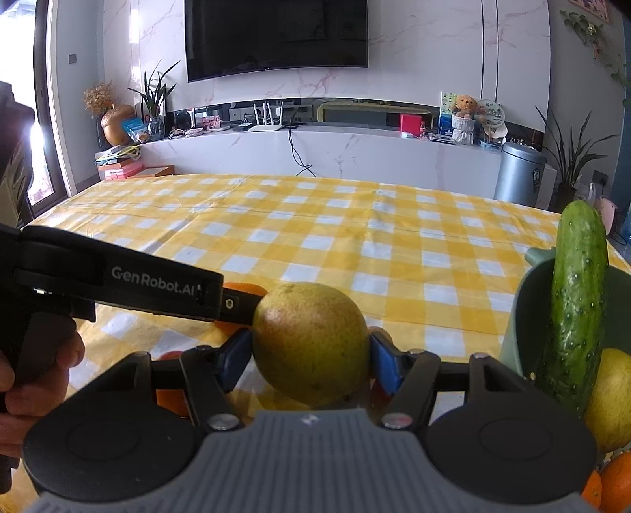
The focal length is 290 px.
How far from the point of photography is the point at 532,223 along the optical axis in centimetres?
36.3

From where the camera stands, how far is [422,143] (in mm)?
1428

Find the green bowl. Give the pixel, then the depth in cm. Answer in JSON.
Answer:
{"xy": [524, 315], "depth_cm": 11.4}

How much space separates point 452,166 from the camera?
144.0 centimetres

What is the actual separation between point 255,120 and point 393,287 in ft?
6.144

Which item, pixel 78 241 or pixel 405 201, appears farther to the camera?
pixel 405 201

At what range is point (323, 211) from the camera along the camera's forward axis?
37.9 centimetres

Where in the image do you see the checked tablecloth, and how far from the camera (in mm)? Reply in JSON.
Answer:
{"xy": [315, 236], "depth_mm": 325}

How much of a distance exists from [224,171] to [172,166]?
458 mm

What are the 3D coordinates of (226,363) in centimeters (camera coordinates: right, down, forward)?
(-3.0, 3.4, 9.8)

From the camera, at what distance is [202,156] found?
177.0 cm

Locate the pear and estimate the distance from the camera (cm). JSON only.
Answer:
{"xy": [311, 343], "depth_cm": 11.5}

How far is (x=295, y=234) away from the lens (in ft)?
1.084

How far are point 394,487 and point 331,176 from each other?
170.9 cm

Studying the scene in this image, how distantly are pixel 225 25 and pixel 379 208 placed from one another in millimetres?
1871

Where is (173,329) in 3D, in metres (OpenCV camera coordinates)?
(-0.107, 0.049, 0.209)

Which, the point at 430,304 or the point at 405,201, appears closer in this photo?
the point at 430,304

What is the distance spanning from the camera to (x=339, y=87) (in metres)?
1.575

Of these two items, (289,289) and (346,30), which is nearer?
(289,289)

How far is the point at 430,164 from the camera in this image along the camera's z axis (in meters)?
1.474
